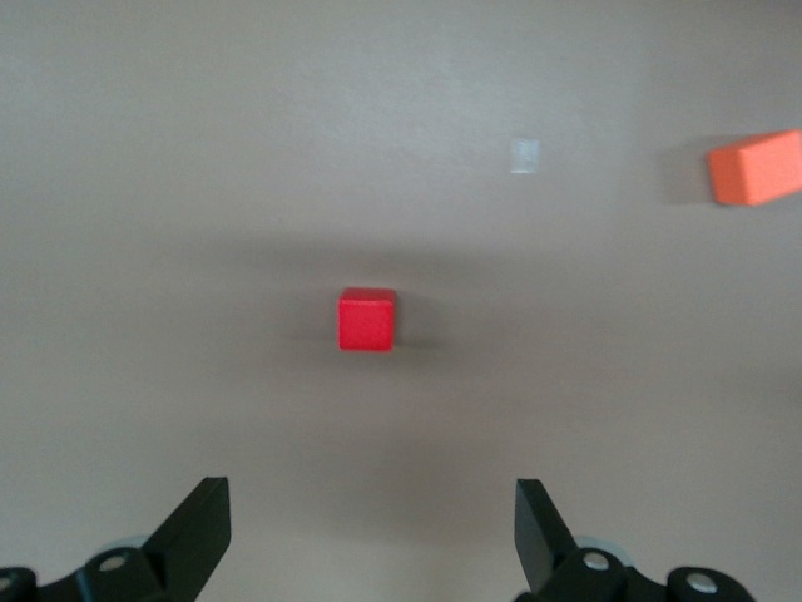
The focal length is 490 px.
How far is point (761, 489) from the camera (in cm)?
53.3
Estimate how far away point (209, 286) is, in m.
0.481
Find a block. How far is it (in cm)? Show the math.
Pixel: (756, 169)
Endpoints: (753, 137), (762, 204)
Size in the image = √((762 - 753)² + (204 - 137)²) = 68 px
True size ≈ 5.7 cm
Depth = focal length × true size / size in the image = 490 × 5.7 / 68 = 41.1 cm
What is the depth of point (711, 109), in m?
0.432
